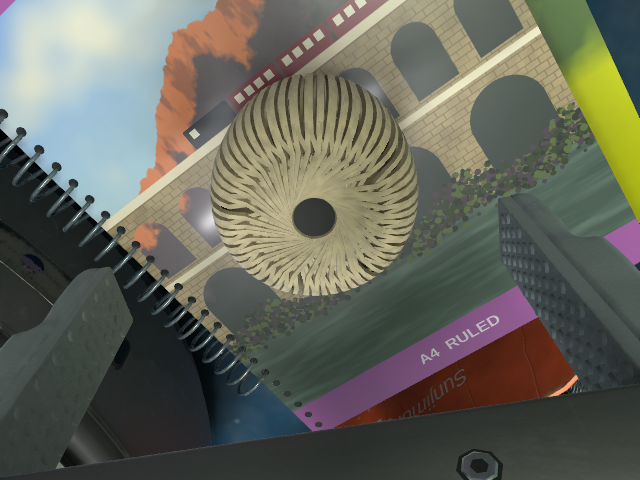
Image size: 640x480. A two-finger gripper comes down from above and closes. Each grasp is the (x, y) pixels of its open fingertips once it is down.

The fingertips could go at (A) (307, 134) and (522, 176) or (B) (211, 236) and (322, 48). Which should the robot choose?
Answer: B

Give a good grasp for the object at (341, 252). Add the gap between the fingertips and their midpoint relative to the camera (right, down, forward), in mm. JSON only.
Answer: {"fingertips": [[194, 176], [432, 180]], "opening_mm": 90, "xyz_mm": [-2, -23, 198]}

